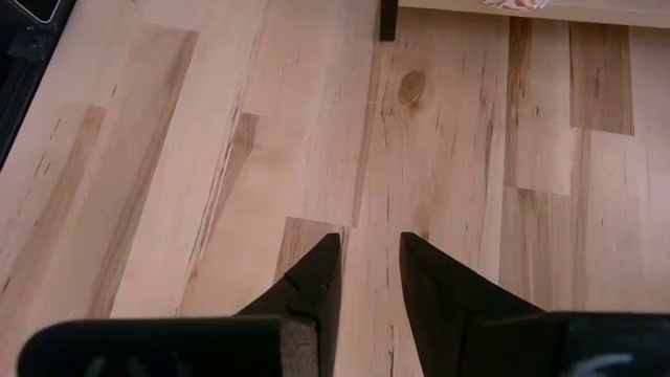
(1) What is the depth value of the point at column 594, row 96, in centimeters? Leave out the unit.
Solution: 23.6
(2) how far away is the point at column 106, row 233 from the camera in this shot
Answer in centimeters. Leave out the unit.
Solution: 20.4
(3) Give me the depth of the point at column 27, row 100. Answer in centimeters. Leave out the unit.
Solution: 22.4
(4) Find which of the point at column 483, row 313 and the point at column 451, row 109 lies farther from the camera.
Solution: point at column 451, row 109
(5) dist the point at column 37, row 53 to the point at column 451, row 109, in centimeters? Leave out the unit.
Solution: 28.4
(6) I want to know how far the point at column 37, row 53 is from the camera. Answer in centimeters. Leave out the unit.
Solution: 22.9
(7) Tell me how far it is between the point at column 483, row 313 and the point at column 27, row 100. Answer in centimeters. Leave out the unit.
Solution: 29.7
